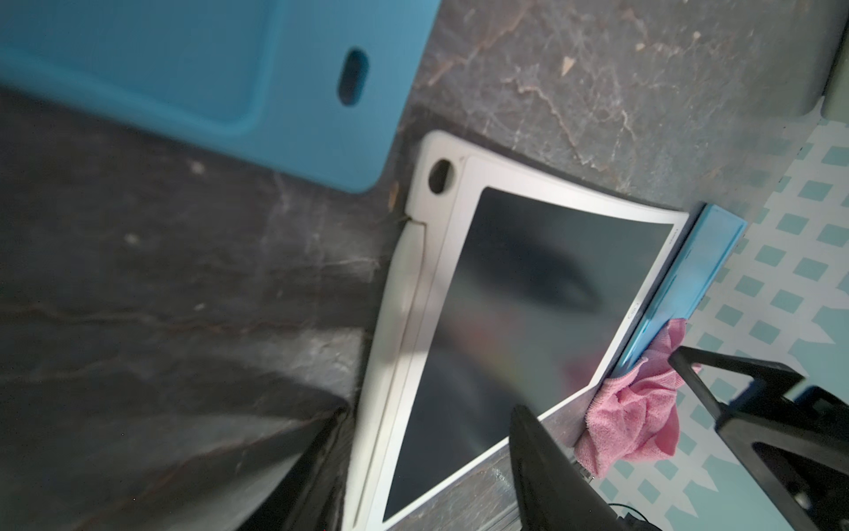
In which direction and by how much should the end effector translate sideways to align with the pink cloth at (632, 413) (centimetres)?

right: 21.0

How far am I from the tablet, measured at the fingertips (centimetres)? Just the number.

6.2

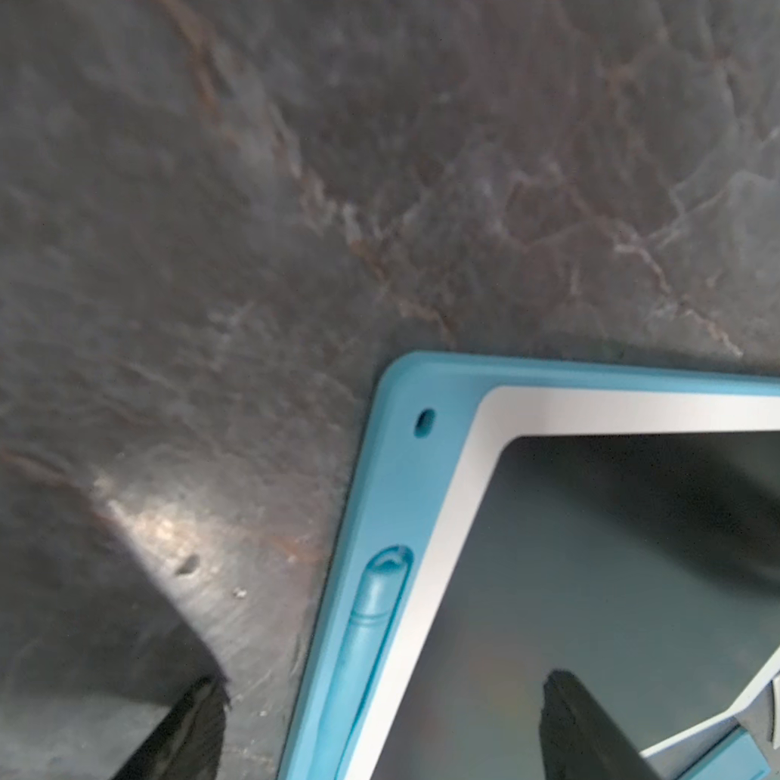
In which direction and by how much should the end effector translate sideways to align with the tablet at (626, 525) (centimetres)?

right: 5.9

